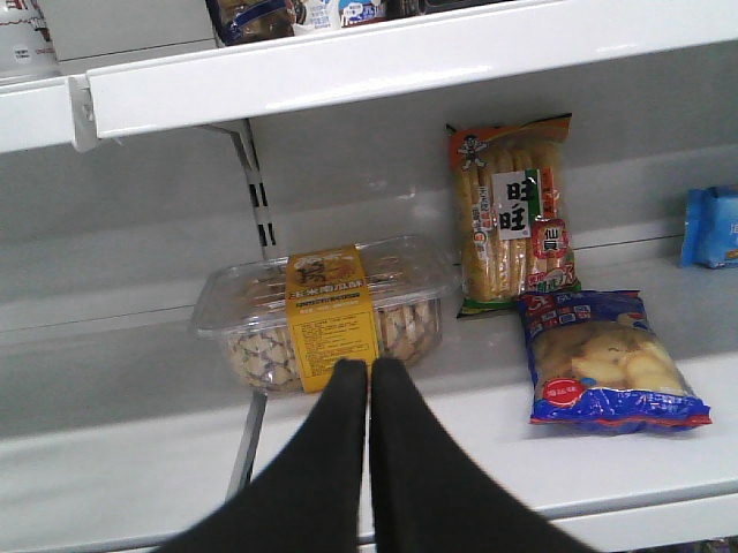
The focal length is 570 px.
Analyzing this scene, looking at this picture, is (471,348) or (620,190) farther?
(620,190)

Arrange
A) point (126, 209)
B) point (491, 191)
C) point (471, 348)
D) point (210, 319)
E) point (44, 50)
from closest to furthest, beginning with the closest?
point (44, 50), point (210, 319), point (471, 348), point (491, 191), point (126, 209)

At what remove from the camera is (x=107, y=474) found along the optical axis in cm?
46.2

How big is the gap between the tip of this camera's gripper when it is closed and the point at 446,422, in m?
0.35

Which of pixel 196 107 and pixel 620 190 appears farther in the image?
pixel 620 190

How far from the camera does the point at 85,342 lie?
69.7 centimetres

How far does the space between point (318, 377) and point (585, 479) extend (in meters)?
0.23

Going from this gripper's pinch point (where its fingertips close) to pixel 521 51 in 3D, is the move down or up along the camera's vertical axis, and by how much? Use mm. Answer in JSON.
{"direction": "up", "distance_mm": 122}

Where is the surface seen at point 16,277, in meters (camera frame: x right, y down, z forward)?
(-0.422, 0.022, 0.685)

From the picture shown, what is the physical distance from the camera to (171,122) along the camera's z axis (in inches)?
10.17

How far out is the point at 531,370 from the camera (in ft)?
1.56

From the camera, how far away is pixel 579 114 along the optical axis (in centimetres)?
63.5

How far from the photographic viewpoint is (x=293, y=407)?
0.50 metres

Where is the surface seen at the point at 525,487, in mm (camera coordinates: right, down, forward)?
(101, 151, 378)

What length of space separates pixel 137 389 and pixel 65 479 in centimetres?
12.3

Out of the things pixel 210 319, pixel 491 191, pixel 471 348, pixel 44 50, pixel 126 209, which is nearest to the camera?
pixel 44 50

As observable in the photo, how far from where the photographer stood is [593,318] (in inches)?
19.42

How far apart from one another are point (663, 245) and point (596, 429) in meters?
0.36

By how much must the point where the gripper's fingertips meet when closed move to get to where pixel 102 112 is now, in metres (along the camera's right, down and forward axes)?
(-0.120, -0.095, 0.136)

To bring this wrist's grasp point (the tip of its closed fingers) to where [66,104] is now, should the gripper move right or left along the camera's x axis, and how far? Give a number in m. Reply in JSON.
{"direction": "left", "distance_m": 0.148}

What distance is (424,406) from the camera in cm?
9.6

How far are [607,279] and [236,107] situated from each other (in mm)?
514

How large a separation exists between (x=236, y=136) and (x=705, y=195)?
501 mm

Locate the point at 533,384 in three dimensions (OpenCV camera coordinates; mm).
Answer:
(137, 106, 482)

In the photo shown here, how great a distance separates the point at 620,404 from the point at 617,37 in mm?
253

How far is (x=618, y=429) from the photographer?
402mm

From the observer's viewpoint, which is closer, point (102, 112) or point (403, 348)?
point (102, 112)
